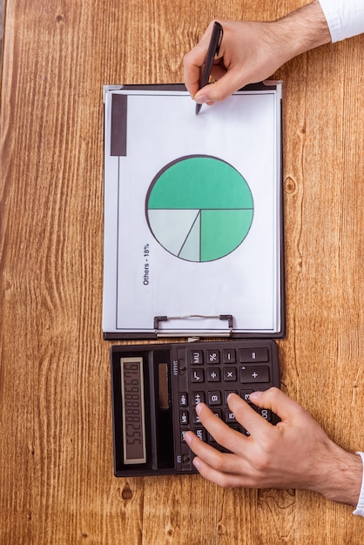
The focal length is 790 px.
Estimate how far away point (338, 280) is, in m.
0.99
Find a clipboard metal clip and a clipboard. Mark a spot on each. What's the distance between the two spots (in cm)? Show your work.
Clipboard metal clip: at (193, 331), depth: about 98.2 cm
Clipboard: at (193, 215), depth: about 98.0 cm
Offset across the image: about 14.4 cm
Depth offset = 98.2 - 98.0 = 0.2 cm
Distance = sqrt(offset across the image^2 + depth offset^2) = sqrt(14.4^2 + 0.2^2) = 14.4 cm
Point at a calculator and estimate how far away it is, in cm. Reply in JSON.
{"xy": [177, 397], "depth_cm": 96.5}
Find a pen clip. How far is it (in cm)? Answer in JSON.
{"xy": [219, 38], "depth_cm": 94.1}
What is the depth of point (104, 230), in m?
0.99
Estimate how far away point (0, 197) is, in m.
0.99
